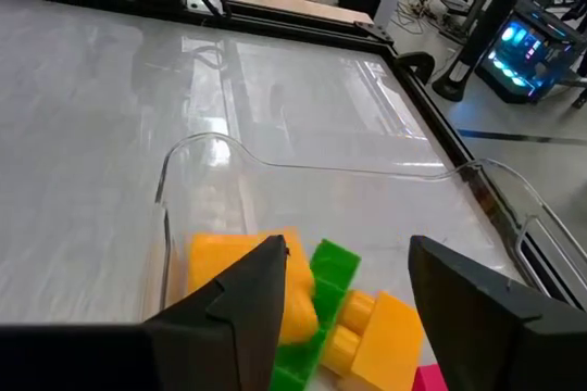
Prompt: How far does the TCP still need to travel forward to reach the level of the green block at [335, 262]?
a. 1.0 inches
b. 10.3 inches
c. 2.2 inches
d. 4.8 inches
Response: d. 4.8 inches

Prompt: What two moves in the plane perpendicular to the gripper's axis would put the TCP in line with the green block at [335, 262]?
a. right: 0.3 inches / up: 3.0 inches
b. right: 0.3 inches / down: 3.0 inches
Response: b. right: 0.3 inches / down: 3.0 inches

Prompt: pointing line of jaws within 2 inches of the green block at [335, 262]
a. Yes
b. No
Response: b. No

